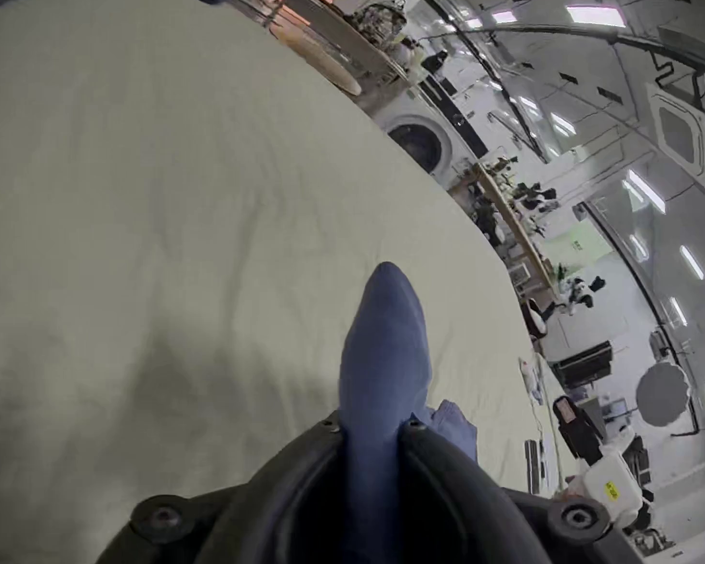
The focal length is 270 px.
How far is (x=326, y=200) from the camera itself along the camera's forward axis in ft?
1.335

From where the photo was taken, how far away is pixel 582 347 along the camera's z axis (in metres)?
3.520

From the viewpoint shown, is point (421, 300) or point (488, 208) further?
point (488, 208)

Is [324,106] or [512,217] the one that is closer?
[324,106]

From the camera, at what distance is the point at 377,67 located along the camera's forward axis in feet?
3.794

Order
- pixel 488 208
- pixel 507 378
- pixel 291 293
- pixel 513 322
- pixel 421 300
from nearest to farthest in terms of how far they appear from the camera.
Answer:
pixel 291 293
pixel 421 300
pixel 507 378
pixel 513 322
pixel 488 208

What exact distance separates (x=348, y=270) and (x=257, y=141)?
227mm

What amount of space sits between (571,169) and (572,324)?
12.686 feet

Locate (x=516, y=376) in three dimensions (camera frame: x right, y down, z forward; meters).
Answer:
(0.497, 0.288, 0.704)

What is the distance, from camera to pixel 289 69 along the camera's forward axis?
56.4 centimetres

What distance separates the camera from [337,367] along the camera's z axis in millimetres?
283

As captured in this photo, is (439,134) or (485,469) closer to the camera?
(485,469)

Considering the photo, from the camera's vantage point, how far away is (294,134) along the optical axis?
42.6 cm

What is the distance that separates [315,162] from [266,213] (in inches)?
7.18

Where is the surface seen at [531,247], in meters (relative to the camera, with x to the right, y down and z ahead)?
(1.385, -0.275, 1.823)

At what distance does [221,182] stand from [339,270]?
180 mm

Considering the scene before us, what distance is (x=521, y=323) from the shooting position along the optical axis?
1.045m

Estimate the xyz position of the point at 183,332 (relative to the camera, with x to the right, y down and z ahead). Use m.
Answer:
(-0.132, 0.038, 0.186)

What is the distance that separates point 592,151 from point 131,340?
7904 millimetres

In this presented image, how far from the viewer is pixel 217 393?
0.603 ft

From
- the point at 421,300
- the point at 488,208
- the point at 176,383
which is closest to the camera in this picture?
the point at 176,383

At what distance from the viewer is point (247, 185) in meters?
0.297

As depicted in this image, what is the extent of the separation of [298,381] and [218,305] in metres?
0.100
